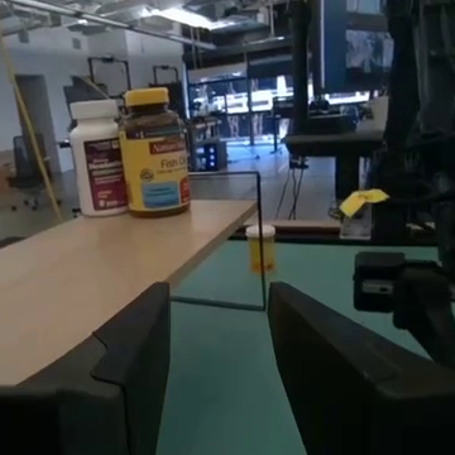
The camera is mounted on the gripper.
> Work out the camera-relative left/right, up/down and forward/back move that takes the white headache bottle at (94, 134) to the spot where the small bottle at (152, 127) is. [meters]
right 0.066, up 0.002, back 0.024
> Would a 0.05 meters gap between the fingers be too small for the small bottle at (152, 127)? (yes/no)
yes
